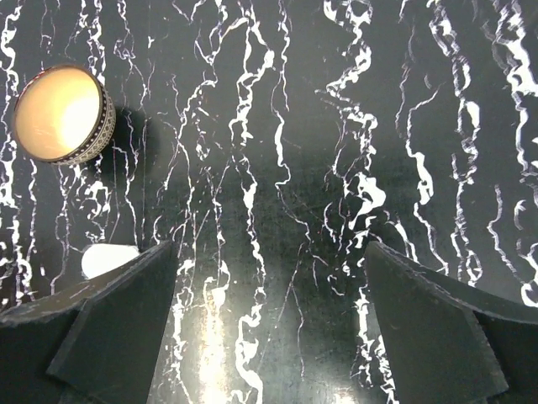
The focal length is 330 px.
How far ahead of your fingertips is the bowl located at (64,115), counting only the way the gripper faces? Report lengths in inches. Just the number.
9.8
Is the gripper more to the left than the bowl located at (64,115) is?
No.
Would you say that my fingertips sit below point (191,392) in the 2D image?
No.
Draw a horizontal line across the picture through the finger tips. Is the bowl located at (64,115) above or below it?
Above.
